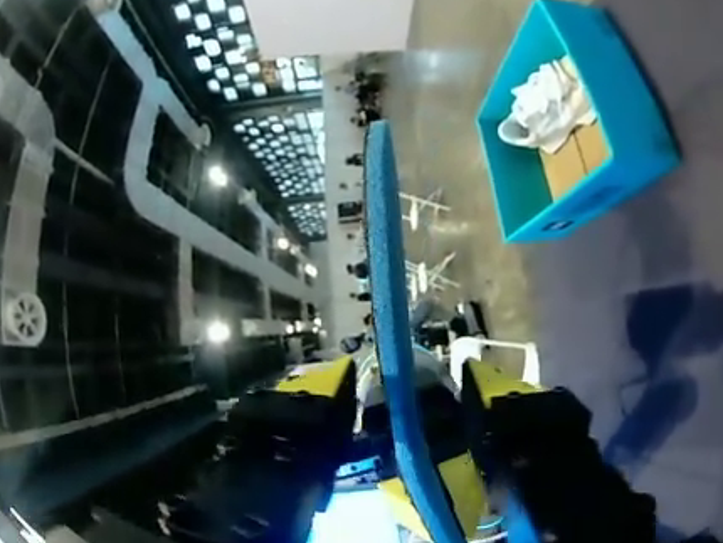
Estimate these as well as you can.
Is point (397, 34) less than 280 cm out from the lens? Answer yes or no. no
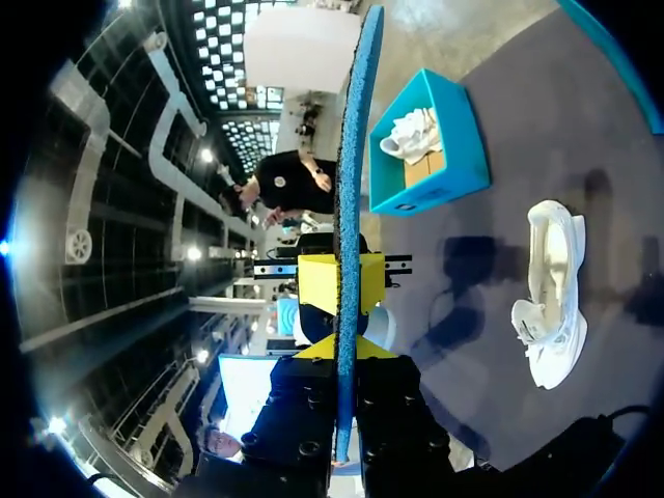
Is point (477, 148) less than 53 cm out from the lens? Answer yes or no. yes
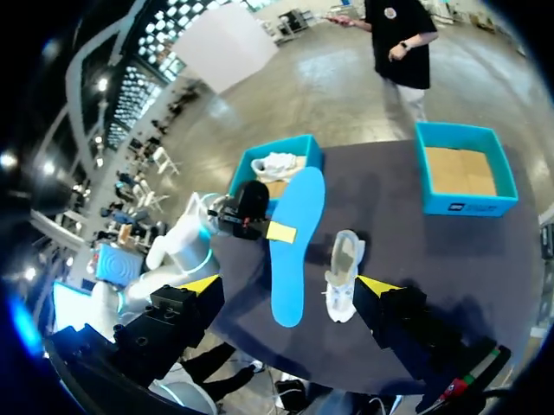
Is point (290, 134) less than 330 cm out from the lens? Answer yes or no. yes
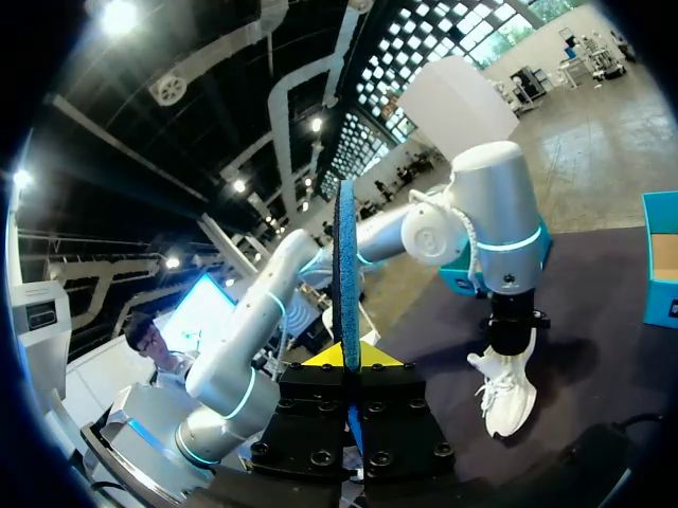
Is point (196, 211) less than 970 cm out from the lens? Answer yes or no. yes
